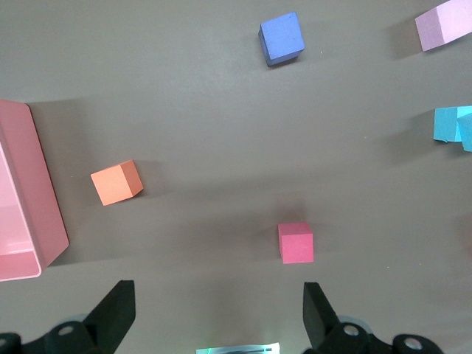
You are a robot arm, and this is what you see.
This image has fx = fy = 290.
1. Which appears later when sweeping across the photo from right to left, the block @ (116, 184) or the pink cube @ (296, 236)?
the block
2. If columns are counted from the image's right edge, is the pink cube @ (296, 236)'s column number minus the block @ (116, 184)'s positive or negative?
negative
